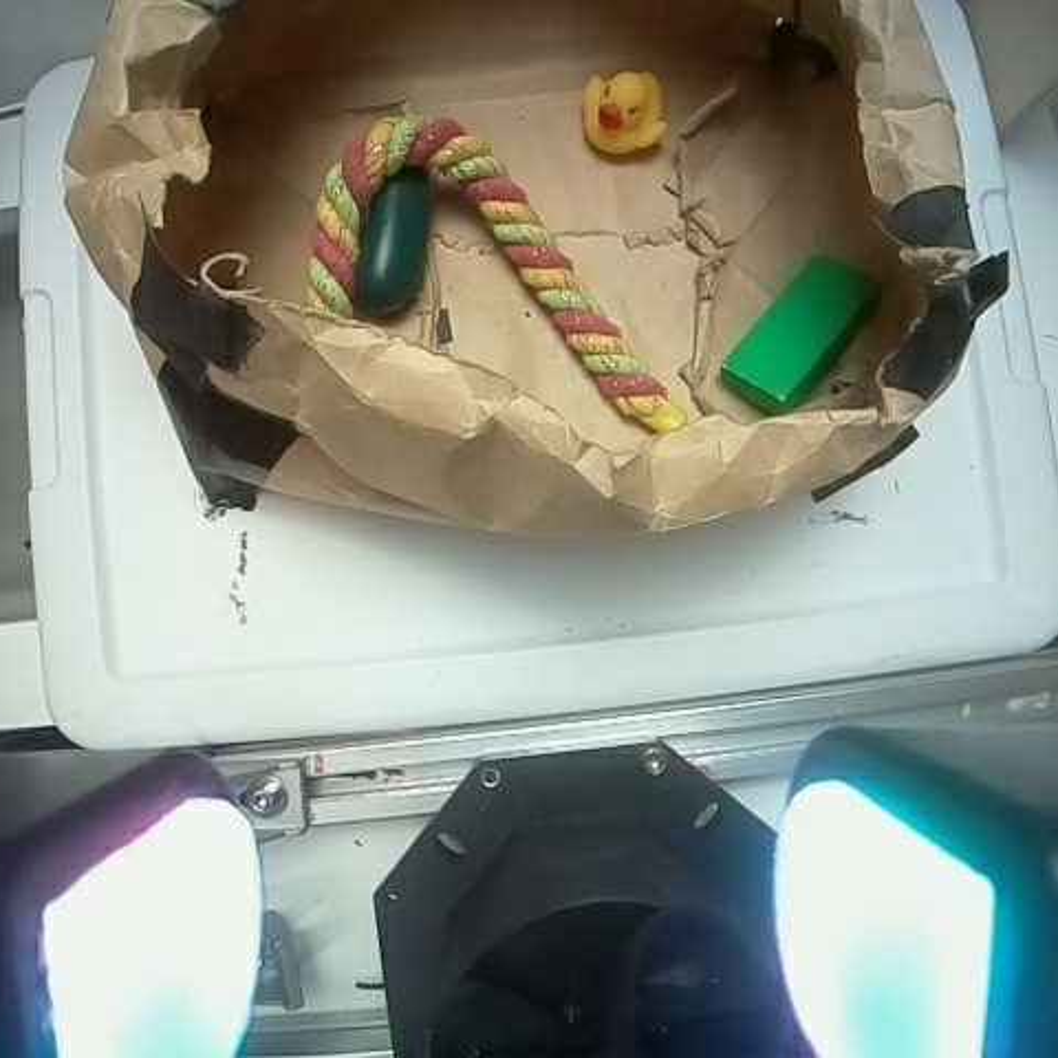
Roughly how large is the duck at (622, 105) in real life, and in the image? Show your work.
Actual span ≈ 2.8 cm
Endpoints: (618, 74), (629, 153)
Apparent span = sqrt((629 - 618)^2 + (153 - 74)^2) = 80 px
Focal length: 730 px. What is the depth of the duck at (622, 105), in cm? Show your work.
Depth = focal length * actual span / apparent span = 730 * 2.8 / 80 = 25.5 cm
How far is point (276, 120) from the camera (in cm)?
29.4
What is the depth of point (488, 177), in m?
0.267
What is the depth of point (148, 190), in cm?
18.5
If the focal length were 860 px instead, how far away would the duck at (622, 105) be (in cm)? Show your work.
Depth = focal length * actual span / apparent span = 860 * 2.8 / 80 = 30.1 cm
